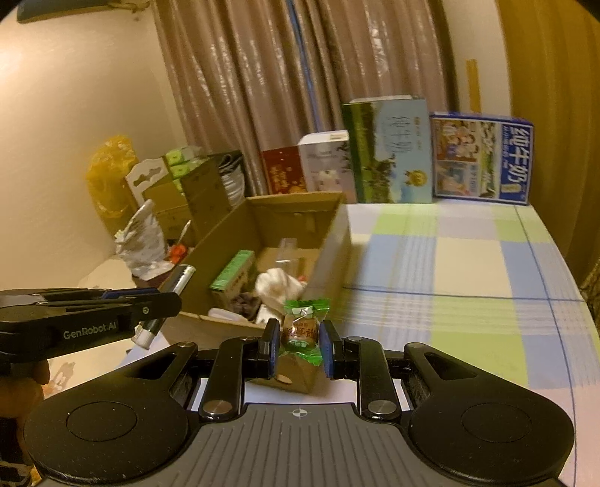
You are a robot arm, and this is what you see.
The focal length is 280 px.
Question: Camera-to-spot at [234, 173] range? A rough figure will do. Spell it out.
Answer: one hundred sixty-five centimetres

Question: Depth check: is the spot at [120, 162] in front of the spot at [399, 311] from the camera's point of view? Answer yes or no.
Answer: no

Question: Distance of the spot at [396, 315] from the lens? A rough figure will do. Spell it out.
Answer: forty-one centimetres

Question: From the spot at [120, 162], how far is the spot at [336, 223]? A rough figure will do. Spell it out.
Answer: one hundred forty-eight centimetres

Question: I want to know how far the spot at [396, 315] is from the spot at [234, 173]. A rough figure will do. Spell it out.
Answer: one hundred forty-nine centimetres

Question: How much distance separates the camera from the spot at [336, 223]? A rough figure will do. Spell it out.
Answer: forty-three centimetres

